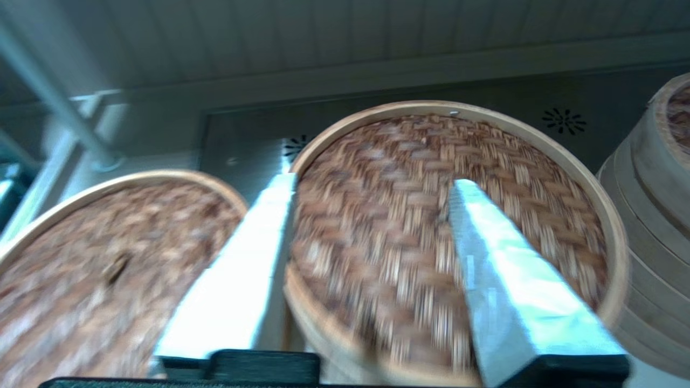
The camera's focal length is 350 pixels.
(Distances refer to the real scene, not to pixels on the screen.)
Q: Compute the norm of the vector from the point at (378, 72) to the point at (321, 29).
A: Roughly 12.4 centimeters.
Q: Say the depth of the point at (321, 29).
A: Roughly 56.3 centimeters.
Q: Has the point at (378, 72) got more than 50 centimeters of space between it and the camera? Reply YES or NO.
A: YES.
